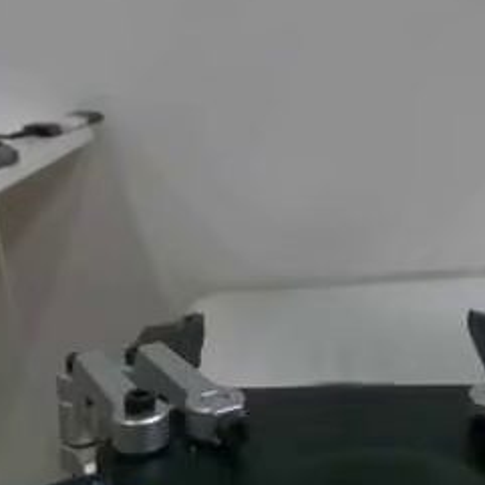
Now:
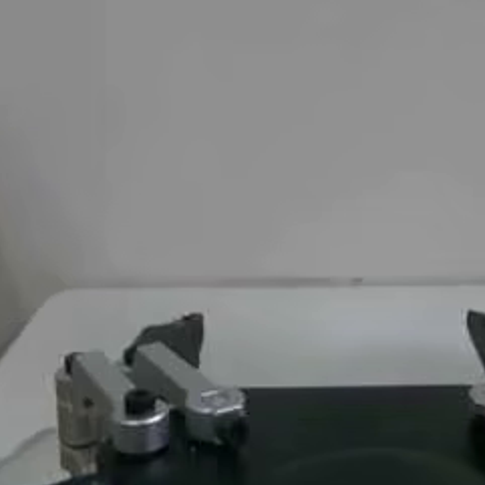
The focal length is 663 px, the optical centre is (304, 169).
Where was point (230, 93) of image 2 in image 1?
[354, 92]
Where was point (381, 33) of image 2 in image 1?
out of view
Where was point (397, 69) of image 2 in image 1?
out of view
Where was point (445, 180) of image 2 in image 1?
out of view
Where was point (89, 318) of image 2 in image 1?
[238, 318]
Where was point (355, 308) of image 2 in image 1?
out of view
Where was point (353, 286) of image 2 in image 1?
out of view
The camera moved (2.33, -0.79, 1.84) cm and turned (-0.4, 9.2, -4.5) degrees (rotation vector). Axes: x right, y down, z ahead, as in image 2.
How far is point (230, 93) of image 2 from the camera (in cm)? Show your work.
Match in image 1: (354, 92)
Lens distortion: small
Without the rotation = (354, 92) rotated by (0.4, -9.2, 4.5) degrees = (254, 87)
Disparity in x = 254 - 230 = 24 px
Pixels from centre = 254 - 304 = -50 px
Depth = (focal length × move right - pixels from centre × move ahead) / disparity = (663 × 2.33 - (-50) × 1.84) / 24 = (1544.79 - (-92)) / 24 = 1636.79 / 24 = 68.2 cm
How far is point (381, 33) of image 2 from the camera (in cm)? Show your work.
Match in image 1: out of view, so can't triangulate
Depth ≈ 65.7 cm
